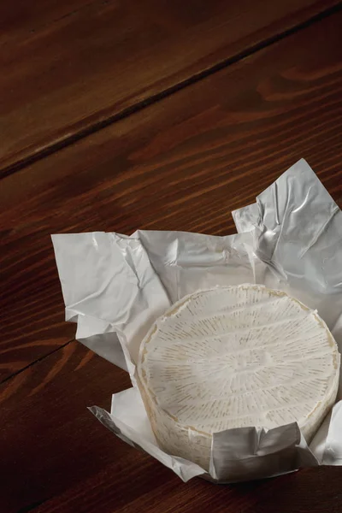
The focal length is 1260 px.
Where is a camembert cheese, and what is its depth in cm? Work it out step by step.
Position in the image: (235, 367)
Opposite edges: (141, 391), (336, 344)
Apparent size = √((336 - 141)² + (391 - 344)²) = 201 px
Real size ≈ 10.8 cm
Depth = focal length × real size / apparent size = 1260 × 10.8 / 201 = 67.7 cm
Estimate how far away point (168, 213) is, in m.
0.79
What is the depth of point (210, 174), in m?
0.81
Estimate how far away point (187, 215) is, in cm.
78.4
